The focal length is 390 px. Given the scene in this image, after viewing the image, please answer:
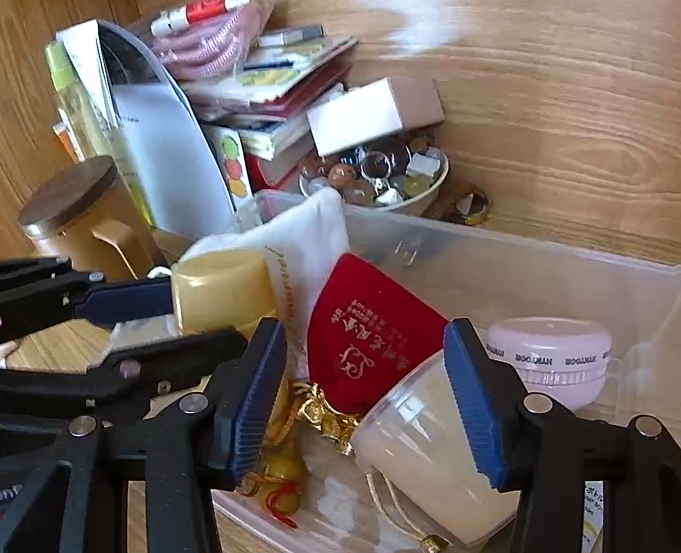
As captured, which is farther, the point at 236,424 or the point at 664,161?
the point at 664,161

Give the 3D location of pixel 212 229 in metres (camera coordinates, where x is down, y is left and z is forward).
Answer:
(-0.038, 0.109, 0.318)

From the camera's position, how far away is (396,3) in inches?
9.07

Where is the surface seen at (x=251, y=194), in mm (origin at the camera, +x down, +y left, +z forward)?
(-57, 65, 270)

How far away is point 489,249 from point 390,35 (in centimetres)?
18.7

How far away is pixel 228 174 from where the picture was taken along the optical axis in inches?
10.61

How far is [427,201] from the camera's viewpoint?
0.251m

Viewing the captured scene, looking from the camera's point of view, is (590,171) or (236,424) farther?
(590,171)

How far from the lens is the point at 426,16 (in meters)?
0.227

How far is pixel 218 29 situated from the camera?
22.6 cm

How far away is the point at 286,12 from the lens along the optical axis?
0.276 meters

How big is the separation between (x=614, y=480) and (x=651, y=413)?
12.6 cm

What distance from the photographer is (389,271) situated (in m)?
0.223

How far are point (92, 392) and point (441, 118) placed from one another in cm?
27.9

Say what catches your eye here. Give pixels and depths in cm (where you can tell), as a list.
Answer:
- pink jar (547, 359): 13.8 cm
- clear plastic bin (677, 319)
- red pouch (368, 330): 18.2 cm
- translucent cup (431, 451): 12.7 cm

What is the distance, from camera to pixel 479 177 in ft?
0.968

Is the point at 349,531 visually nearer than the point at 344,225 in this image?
Yes

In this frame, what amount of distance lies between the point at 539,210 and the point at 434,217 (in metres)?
0.095
